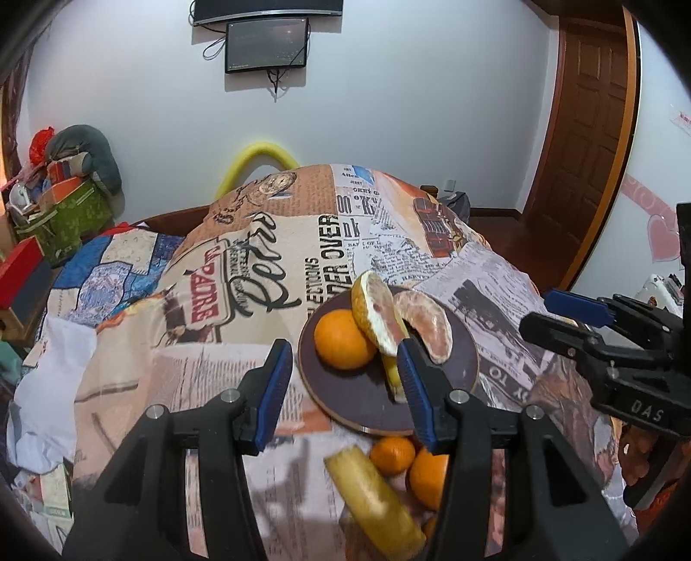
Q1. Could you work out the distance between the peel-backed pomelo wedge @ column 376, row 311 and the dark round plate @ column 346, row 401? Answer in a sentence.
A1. The distance is about 9.1 centimeters.

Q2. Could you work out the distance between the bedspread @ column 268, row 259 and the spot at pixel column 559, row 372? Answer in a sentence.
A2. The distance is about 49.0 centimeters.

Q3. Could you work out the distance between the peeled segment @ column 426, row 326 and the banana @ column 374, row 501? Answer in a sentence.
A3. The distance is about 19.7 centimeters.

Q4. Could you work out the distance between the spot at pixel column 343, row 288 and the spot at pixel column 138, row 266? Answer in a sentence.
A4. The distance is about 68.8 centimeters.

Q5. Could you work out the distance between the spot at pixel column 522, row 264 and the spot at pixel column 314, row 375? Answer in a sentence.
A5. The distance is about 179.9 centimeters.

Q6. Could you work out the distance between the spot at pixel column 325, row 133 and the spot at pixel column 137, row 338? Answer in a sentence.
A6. The distance is about 135.6 centimeters.

